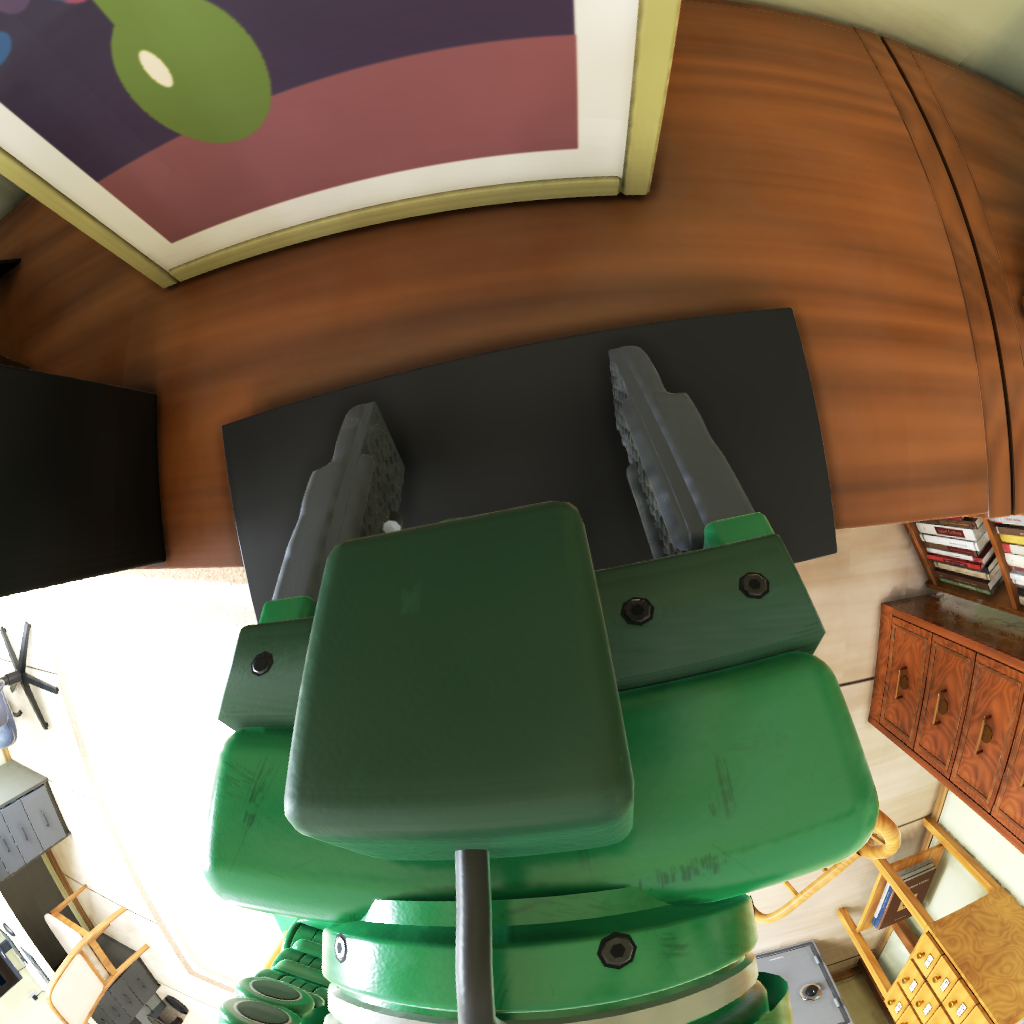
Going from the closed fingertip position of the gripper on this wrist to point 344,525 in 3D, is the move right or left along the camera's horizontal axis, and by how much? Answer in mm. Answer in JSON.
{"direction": "left", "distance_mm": 34}

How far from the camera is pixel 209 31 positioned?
7.5 cm

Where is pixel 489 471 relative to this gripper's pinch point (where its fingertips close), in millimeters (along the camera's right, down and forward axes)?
(-3, 18, 10)

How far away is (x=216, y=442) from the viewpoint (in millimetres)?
198

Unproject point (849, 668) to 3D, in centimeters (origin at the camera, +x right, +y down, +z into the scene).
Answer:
(112.5, 52.2, 137.1)

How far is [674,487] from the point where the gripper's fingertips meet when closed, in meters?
0.073

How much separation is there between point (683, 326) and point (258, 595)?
7.22 inches

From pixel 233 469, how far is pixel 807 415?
212mm

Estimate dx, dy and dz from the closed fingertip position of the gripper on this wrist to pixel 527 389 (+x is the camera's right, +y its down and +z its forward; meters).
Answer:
(0.009, -0.009, 0.008)

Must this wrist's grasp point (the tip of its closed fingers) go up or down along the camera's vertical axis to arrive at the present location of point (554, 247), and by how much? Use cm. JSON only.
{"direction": "up", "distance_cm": 7.2}

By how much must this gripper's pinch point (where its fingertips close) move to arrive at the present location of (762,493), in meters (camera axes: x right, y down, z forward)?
(0.089, 0.025, 0.002)

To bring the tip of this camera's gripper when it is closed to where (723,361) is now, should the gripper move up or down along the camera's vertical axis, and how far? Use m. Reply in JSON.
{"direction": "up", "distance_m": 0.019}

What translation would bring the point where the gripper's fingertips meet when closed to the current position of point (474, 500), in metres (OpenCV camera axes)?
(-0.008, 0.028, 0.011)

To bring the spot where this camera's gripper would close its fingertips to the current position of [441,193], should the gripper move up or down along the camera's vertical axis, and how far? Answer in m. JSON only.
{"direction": "up", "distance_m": 0.093}

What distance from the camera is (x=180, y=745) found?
163.2 centimetres

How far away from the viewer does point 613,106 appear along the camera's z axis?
0.127 m

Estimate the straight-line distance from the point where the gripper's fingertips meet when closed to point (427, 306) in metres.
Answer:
0.065

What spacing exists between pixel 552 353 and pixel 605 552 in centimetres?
6.8

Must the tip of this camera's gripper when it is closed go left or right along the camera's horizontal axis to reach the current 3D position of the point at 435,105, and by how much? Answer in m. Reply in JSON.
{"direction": "left", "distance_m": 0.021}

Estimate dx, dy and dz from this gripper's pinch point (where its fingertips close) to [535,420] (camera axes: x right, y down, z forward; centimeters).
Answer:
(1.2, 0.2, 0.8)
